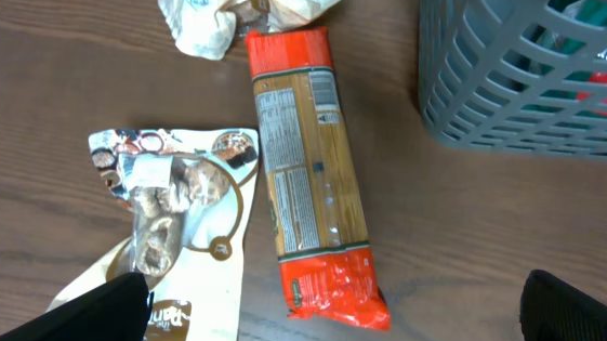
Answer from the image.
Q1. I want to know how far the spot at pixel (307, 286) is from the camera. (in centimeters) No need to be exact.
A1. roughly 30cm

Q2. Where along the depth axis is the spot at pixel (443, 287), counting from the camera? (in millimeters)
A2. roughly 328mm

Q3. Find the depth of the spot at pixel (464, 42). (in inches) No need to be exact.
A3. roughly 8in

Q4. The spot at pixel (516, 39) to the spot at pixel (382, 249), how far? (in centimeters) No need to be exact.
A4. roughly 23cm

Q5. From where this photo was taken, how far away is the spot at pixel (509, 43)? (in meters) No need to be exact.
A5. roughly 0.17m

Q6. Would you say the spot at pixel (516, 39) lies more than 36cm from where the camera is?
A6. no

